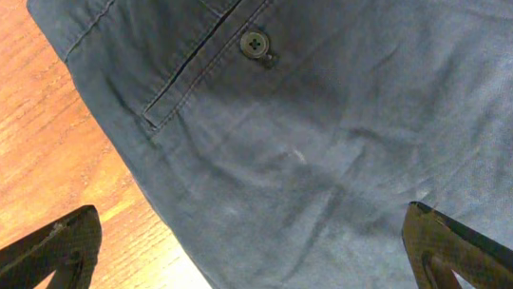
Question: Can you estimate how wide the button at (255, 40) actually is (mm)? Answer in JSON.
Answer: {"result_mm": 15}

